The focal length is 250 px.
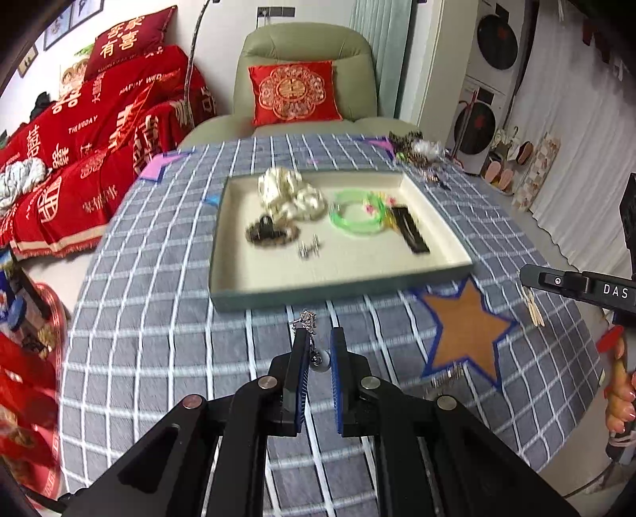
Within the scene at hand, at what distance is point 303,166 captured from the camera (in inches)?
16.92

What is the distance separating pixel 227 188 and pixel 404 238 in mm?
257

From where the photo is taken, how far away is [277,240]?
0.923 feet

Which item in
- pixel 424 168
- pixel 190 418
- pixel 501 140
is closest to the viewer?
pixel 190 418

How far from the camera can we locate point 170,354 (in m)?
0.190

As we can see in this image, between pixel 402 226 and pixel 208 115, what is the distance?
1.549 metres

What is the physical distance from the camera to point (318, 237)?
0.977 ft

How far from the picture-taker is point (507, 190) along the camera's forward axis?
1749mm

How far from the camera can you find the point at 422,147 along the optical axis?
480 mm

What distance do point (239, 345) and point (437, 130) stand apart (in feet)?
5.058

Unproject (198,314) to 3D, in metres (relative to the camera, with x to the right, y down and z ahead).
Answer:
(-0.121, 0.042, 0.221)

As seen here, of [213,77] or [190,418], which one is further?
[213,77]

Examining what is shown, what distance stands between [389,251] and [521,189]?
227.4 cm

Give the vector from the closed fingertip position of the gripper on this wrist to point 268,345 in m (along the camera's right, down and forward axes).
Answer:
(-0.046, 0.031, 0.078)

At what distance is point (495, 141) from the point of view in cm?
156.0

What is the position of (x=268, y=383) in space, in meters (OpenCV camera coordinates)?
(-0.018, 0.039, 0.079)

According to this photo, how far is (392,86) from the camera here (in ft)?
3.560

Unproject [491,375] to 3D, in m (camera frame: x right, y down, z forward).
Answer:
(0.179, 0.108, 0.195)

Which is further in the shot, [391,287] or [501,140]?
[501,140]

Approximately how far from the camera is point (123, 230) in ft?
0.959

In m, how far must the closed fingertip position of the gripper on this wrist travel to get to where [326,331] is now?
0.092

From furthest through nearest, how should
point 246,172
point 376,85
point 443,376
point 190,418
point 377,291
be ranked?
point 376,85
point 246,172
point 377,291
point 443,376
point 190,418

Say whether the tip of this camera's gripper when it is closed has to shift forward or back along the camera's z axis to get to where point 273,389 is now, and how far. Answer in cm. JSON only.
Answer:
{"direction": "back", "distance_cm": 5.5}

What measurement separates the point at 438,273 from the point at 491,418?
168mm

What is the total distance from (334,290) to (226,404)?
0.532 ft

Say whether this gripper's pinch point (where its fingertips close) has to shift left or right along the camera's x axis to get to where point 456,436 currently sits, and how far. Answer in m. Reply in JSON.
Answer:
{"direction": "right", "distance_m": 0.039}

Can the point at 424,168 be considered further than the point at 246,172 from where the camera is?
Yes
